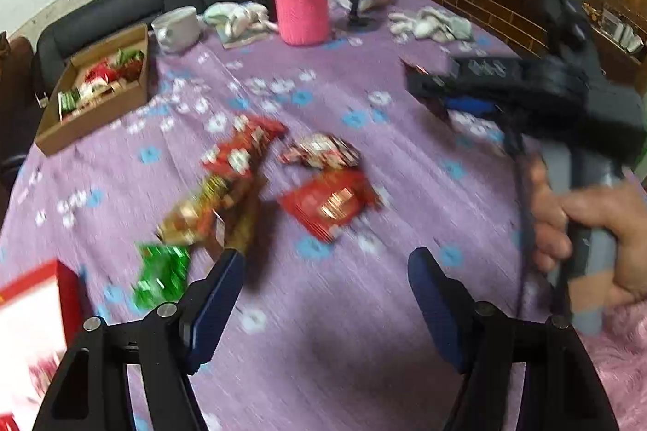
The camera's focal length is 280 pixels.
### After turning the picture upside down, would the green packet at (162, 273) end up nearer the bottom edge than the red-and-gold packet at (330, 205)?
no

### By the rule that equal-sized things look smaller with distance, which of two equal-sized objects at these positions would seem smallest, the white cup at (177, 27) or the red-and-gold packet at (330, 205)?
the white cup

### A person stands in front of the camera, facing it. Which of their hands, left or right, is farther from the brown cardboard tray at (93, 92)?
left

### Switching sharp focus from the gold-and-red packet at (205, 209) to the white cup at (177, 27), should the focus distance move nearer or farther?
farther

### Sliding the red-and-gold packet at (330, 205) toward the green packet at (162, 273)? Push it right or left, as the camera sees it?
left

